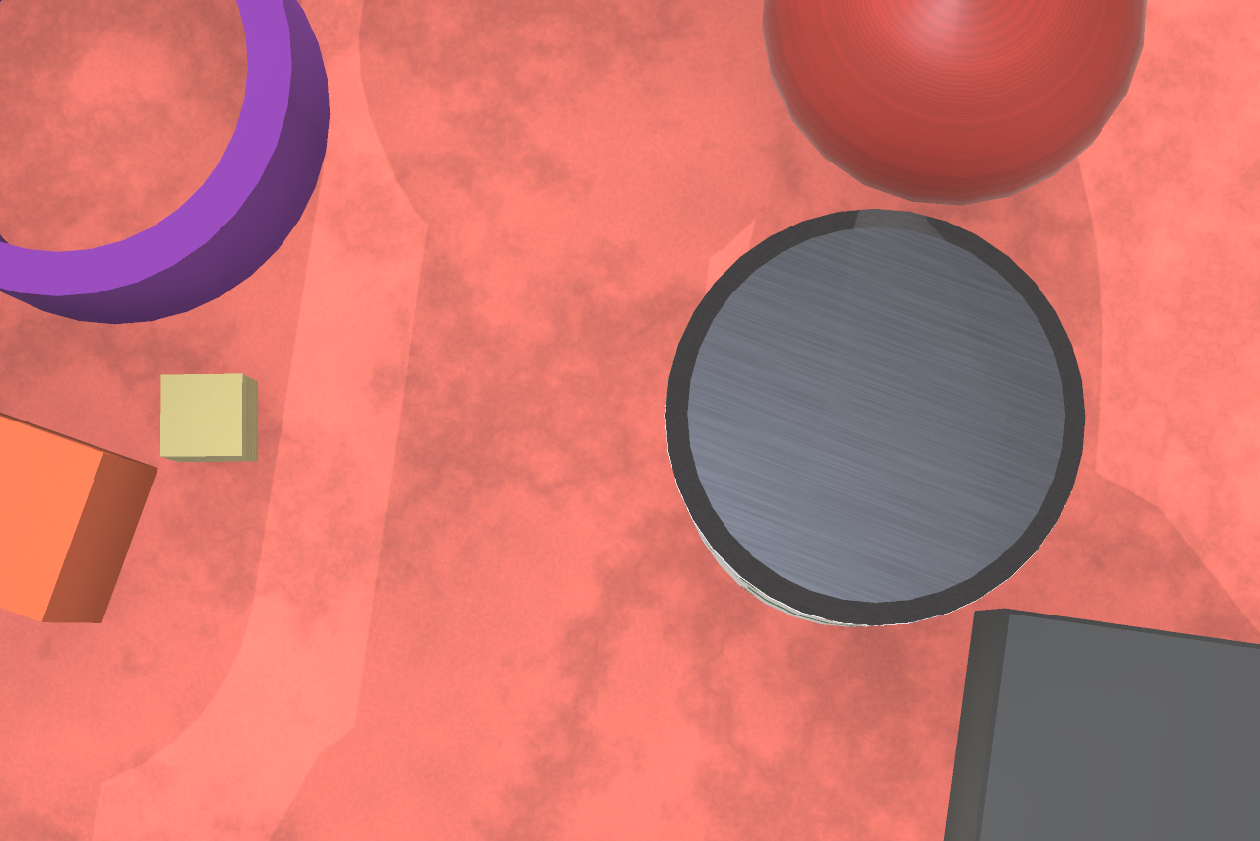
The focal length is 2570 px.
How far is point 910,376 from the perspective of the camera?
450 mm

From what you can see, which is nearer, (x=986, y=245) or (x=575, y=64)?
(x=986, y=245)

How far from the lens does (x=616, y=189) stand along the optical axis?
56.7 cm

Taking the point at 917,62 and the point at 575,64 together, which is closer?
the point at 917,62

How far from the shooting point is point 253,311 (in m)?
0.57

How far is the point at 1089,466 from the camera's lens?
1.827ft

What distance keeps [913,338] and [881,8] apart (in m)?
0.08

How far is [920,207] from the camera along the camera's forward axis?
1.848 feet

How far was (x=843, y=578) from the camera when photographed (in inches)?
17.63

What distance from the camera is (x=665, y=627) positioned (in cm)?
55.8

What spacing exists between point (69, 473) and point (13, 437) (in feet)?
0.04

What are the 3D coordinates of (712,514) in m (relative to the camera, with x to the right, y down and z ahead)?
(0.014, 0.016, 0.450)

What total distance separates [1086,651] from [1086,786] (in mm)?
25

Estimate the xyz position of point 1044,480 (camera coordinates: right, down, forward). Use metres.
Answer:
(0.072, 0.010, 0.448)

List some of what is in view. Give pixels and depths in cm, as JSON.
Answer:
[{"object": "block", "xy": [209, 418], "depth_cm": 54.9}]

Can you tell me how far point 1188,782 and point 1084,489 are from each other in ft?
0.30

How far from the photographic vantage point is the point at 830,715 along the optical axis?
0.56 metres

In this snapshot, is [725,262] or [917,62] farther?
[725,262]
